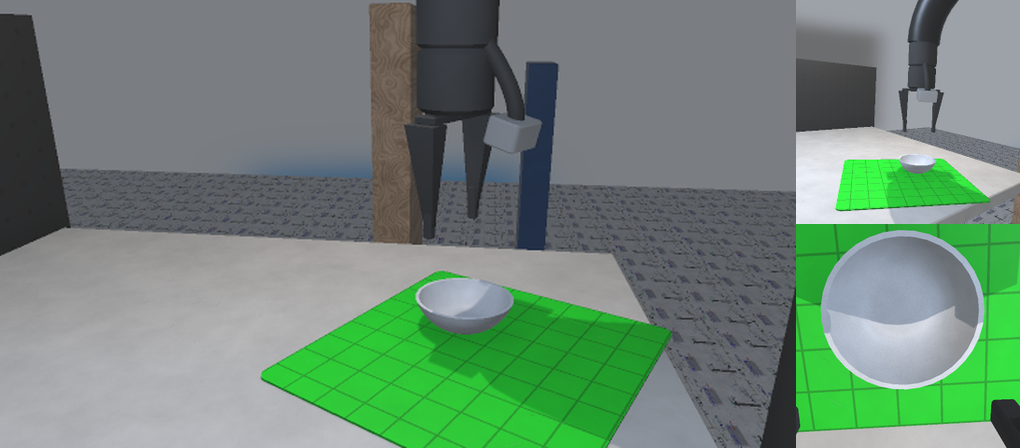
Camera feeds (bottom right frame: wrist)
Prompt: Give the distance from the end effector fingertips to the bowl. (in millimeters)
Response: ~88mm

